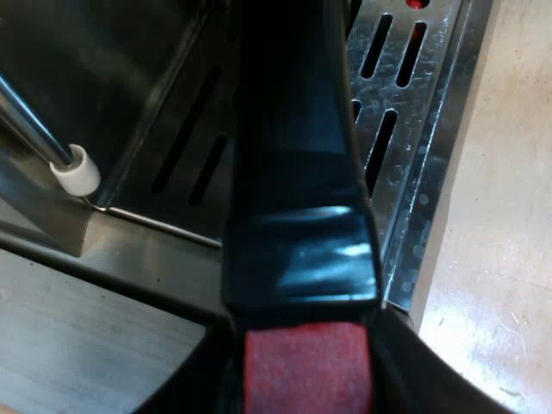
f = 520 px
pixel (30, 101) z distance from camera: 14.9 cm
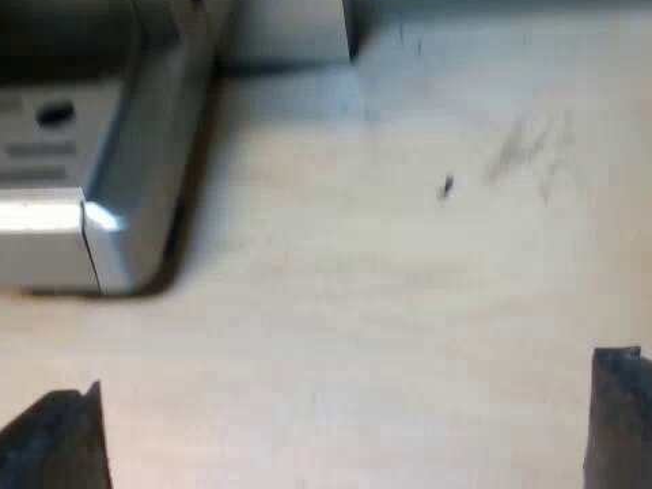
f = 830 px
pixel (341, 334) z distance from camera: 36.7 cm
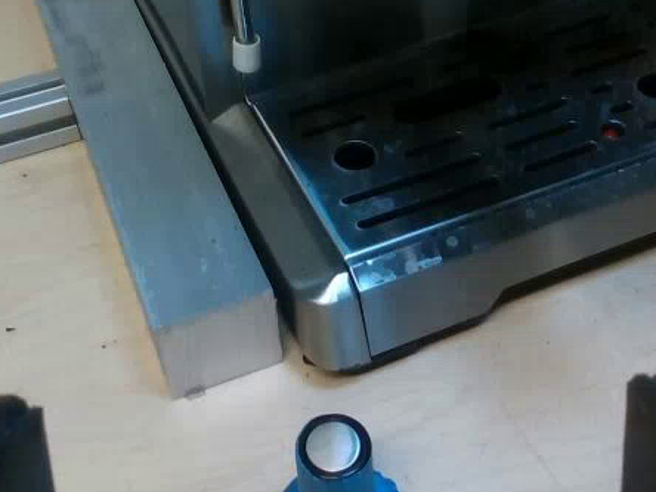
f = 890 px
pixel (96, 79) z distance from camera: 45.3 cm
